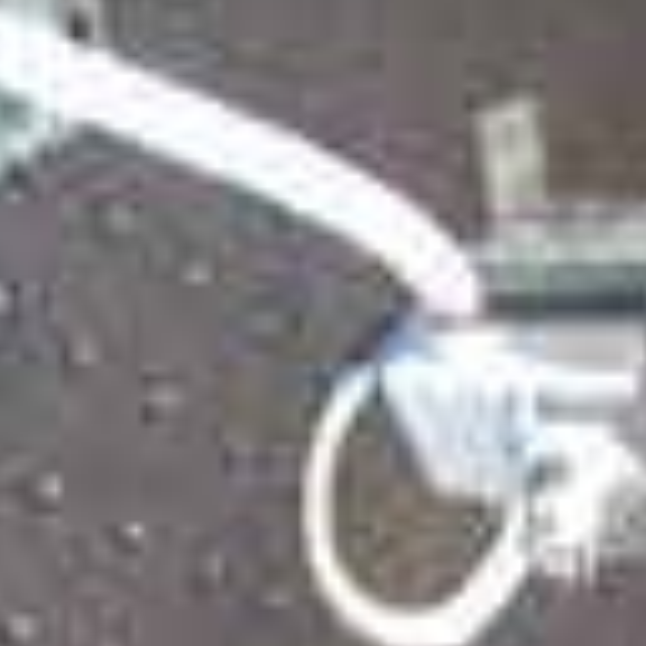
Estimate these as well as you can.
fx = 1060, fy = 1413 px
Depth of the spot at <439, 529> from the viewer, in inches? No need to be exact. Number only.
13

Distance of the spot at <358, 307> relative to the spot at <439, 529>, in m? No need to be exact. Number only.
0.06

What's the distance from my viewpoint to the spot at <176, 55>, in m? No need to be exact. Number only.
0.25

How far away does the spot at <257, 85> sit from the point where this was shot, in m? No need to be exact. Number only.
0.27

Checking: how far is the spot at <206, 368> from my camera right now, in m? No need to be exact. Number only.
0.26

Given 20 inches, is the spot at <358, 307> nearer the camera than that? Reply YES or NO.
YES

